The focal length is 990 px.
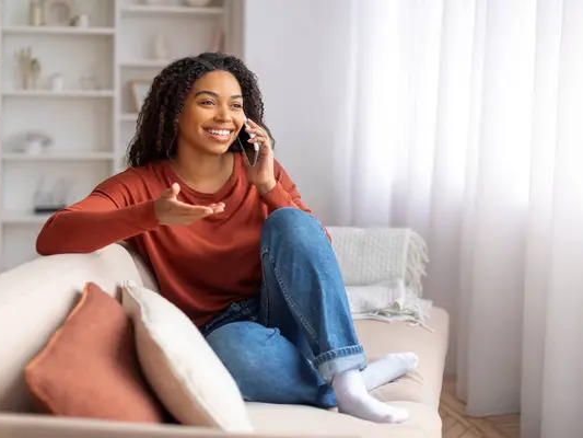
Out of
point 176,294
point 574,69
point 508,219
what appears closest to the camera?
point 176,294

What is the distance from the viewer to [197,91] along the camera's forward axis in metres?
2.35

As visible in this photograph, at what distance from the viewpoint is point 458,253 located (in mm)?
3700

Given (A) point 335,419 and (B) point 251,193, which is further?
(B) point 251,193

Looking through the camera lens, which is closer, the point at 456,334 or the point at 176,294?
the point at 176,294

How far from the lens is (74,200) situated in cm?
516

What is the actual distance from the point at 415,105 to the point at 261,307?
1.84 meters

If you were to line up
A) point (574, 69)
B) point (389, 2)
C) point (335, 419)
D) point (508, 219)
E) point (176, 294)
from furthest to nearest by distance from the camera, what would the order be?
1. point (389, 2)
2. point (508, 219)
3. point (574, 69)
4. point (176, 294)
5. point (335, 419)

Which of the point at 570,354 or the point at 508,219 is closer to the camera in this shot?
the point at 570,354

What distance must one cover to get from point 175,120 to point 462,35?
1548 mm

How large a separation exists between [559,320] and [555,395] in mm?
220

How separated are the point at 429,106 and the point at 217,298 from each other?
1.76 m

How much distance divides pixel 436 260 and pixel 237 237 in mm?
1591

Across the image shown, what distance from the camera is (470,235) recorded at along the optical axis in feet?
11.4

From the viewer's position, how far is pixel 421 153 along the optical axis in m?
3.82

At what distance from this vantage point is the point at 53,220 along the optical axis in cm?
204

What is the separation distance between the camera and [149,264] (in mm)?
2383

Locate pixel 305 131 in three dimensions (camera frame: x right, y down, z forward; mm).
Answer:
(63, -383, 4340)

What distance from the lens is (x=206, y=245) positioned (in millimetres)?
2292

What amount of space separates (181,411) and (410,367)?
0.95 metres

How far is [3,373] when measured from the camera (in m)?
1.40

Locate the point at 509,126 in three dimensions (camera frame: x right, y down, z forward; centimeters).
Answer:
(70, -30, 318)

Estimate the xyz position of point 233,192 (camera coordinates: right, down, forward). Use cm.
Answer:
(-14, -6, 237)
